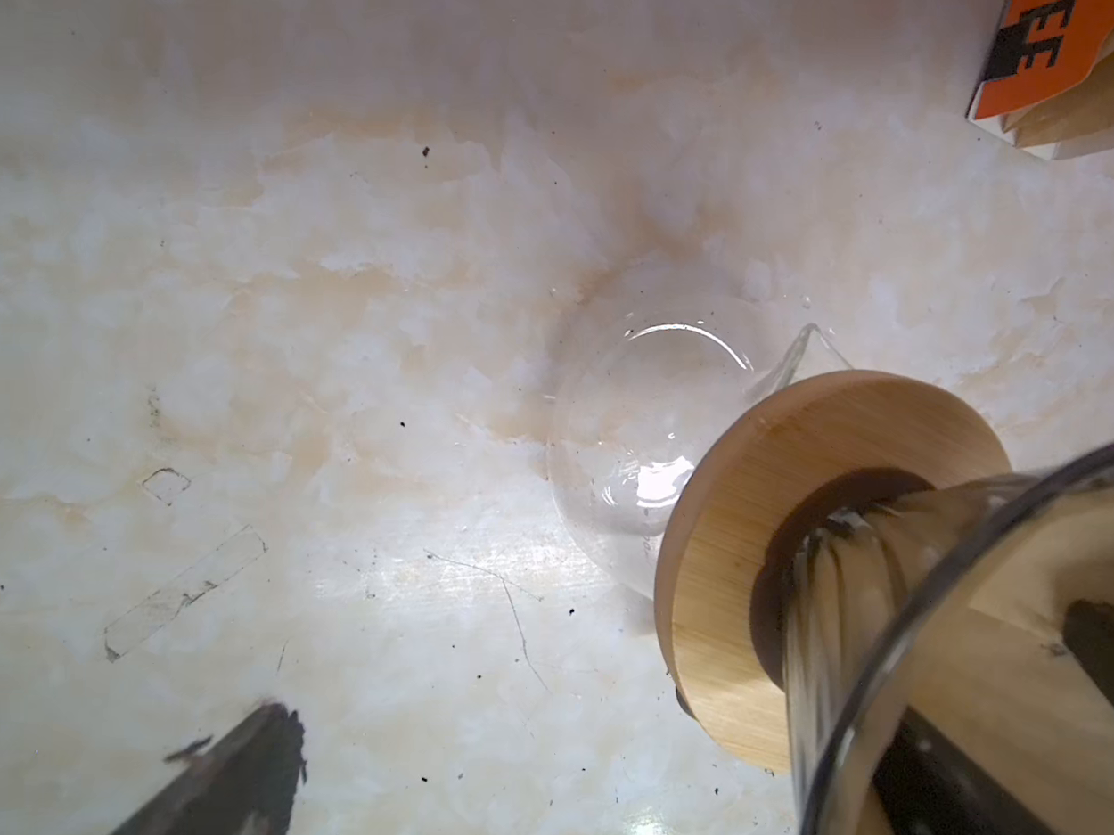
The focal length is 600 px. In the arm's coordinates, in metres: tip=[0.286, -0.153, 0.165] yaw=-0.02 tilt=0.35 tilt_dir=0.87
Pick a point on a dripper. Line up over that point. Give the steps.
Dripper: at (729, 488)
Where the gripper would land: (481, 460)
Error right in the picture ≈ 0.046 m
Error up in the picture ≈ 0.025 m (measured parallel to the ground, though from here the point appears below the landing spot)
Picture right, in the arm's axes = (cos(yaw), sin(yaw)) = (cos(-0.02), sin(-0.02)) = (1.000, -0.020)
Picture up, in the arm's axes = (-sin(yaw), cos(yaw)) = (0.020, 1.000)
Move = error right * picture right + error up * picture up = 0.046 * (1.000, -0.020) + 0.025 * (0.020, 1.000) = (0.046, 0.024) m
New position = tip + move = (0.286, -0.153) + (0.046, 0.024) = (0.332, -0.129) m
Distance to move = sqrt(0.046^2 + 0.024^2) = 0.052 m
Lined up before the move (within 0.02 m)? 0.052 >= 0.02, so no
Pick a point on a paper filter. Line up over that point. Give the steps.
Paper filter: at (1099, 570)
Where the gripper would land: (481, 460)
Error right in the picture ≈ 0.109 m
Error up in the picture ≈ 0.015 m (measured parallel to the ground, though from here the point appears below the landing spot)
Picture right, in the arm's axes = (cos(yaw), sin(yaw)) = (cos(-0.02), sin(-0.02)) = (1.000, -0.020)
Picture up, in the arm's axes = (-sin(yaw), cos(yaw)) = (0.020, 1.000)
Move = error right * picture right + error up * picture up = 0.109 * (1.000, -0.020) + 0.015 * (0.020, 1.000) = (0.109, 0.013) m
New position = tip + move = (0.286, -0.153) + (0.109, 0.013) = (0.395, -0.140) m
Distance to move = sqrt(0.109^2 + 0.013^2) = 0.110 m
Lined up before the move (within 0.02 m)? 0.110 >= 0.02, so no
